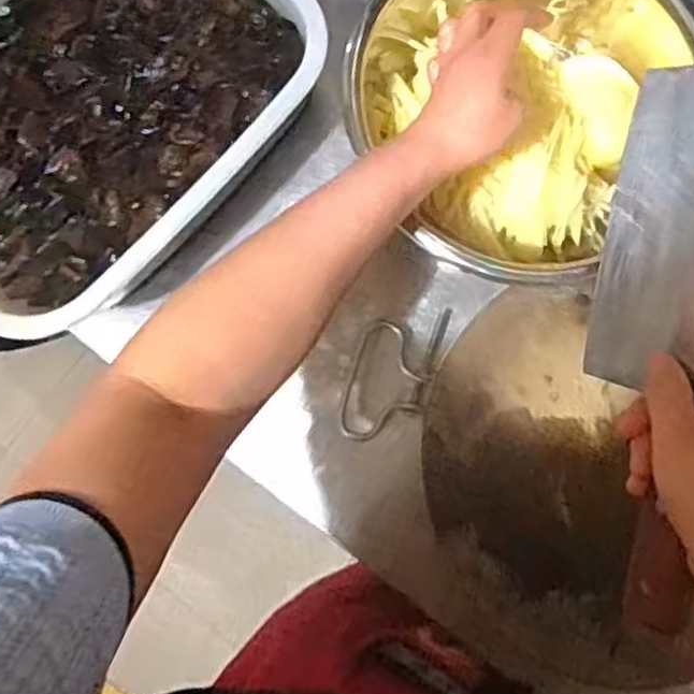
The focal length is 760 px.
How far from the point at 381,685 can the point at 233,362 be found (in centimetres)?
24.7

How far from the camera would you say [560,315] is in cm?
57.2

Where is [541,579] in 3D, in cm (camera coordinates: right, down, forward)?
(14.0, 15.4, 56.7)

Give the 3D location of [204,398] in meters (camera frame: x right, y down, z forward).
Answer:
(-0.067, 0.019, 0.399)

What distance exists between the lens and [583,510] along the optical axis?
561 mm

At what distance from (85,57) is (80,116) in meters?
0.050

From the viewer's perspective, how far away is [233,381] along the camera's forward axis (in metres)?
0.408

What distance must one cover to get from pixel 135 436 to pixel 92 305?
0.197 metres

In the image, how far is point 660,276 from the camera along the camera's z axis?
1.358 feet

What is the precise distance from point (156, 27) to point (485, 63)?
277mm

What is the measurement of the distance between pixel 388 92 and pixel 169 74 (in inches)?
6.71

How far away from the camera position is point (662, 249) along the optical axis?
41.4cm

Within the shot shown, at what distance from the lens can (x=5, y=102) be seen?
589 millimetres

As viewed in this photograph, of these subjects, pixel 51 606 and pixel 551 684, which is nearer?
pixel 51 606

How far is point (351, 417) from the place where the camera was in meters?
0.610

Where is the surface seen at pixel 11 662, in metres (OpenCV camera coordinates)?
(-0.100, 0.090, 0.277)

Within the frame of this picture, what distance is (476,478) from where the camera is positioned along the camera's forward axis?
56.7 cm

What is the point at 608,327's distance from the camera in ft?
1.473

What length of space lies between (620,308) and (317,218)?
186 millimetres
